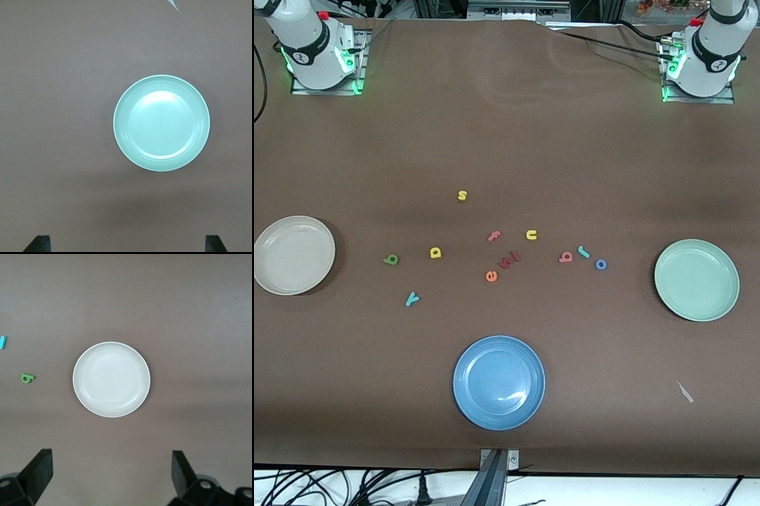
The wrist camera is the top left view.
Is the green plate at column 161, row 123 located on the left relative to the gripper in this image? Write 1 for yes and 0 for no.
0

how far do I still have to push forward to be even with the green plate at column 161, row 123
39.9 centimetres

